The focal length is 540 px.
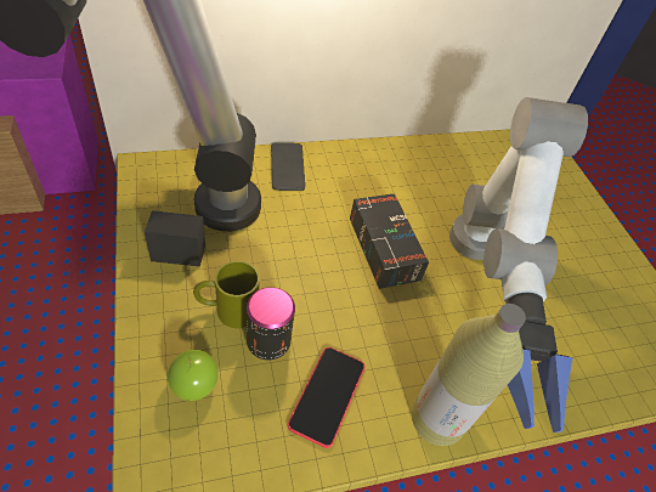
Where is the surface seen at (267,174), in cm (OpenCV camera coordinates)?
(-12.9, -15.4, 115.5)

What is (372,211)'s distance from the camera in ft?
3.406

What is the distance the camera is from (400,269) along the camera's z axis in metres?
0.966

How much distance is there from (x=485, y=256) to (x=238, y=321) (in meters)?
0.416

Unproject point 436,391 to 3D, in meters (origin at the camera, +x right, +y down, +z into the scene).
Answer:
(0.149, 0.200, 0.745)

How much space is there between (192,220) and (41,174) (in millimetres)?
1378

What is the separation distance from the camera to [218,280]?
2.867 ft

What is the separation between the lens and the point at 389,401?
0.866 m

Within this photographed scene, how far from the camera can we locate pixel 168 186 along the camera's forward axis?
109.9 centimetres

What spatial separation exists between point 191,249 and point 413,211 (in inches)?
18.42

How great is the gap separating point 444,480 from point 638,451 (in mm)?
661

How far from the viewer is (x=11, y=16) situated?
688 mm

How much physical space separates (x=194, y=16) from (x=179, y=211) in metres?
0.419

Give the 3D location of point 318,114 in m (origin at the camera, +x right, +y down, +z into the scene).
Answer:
(-0.020, -0.290, 1.182)

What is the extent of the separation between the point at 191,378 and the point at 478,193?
590 mm

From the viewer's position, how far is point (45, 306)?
1.799 m

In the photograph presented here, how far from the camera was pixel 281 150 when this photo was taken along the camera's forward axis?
1196 mm

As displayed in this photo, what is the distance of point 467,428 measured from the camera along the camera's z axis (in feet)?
2.571
